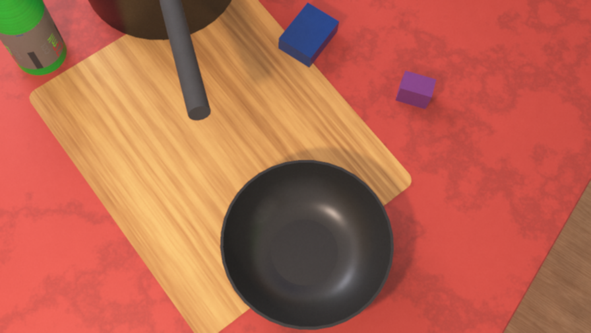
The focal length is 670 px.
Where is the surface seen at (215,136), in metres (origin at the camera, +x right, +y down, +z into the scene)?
(-0.092, -0.034, 0.770)

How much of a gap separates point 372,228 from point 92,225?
0.302 metres

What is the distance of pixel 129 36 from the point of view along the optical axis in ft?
2.659

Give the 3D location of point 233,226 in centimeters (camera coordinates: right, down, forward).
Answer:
(-6.5, 6.3, 69.8)

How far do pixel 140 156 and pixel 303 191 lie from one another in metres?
0.190

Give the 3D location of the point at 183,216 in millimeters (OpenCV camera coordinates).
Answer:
(-123, 55, 736)

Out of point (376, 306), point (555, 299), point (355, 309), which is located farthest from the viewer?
point (555, 299)

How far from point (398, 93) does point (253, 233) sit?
0.237 m

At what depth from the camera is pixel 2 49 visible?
79.8 cm

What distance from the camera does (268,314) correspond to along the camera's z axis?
2.176 feet

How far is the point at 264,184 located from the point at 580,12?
1.540ft

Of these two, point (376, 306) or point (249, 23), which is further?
point (249, 23)

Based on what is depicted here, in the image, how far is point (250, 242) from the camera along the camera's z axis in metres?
0.716

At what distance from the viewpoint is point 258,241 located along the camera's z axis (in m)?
0.722

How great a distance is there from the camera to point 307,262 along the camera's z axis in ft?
2.363

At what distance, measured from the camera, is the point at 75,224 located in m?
0.728

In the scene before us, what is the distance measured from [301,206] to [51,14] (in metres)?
0.387

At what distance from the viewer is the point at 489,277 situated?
729 mm

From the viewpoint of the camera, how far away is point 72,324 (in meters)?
0.691

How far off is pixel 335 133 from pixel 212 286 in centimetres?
22.3

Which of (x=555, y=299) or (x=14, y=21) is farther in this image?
(x=555, y=299)

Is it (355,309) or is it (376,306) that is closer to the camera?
(355,309)

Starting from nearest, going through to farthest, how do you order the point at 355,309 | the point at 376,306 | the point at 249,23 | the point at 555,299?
the point at 355,309
the point at 376,306
the point at 249,23
the point at 555,299
